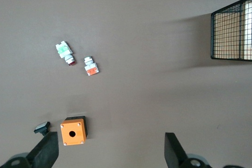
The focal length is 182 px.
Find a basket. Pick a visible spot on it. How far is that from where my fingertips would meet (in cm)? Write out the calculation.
Where the fingertips would meet: at (111, 142), depth ~ 16.4 cm
Basket: at (242, 30), depth ~ 46.9 cm
Forward = object depth - fingertip depth = 46.9 - 16.4 = 30.5 cm
Right of the fingertips ~ 32.4 cm
Down from the fingertips ~ -17.7 cm
Distance = sqrt(forward**2 + right**2 + down**2) = sqrt(30.5**2 + 32.4**2 + (-17.7)**2) = 47.9 cm
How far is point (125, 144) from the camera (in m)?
0.675
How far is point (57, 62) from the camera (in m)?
0.639
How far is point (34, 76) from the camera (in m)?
0.645
